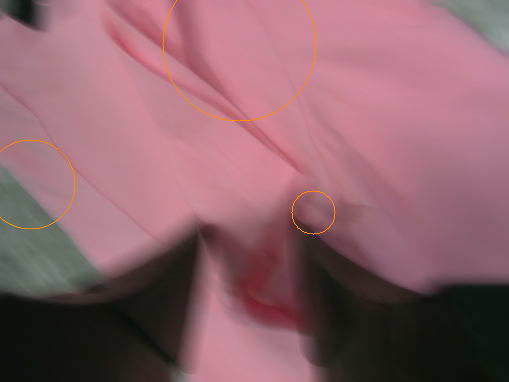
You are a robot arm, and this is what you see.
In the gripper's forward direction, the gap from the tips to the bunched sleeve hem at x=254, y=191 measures 0.013 m.
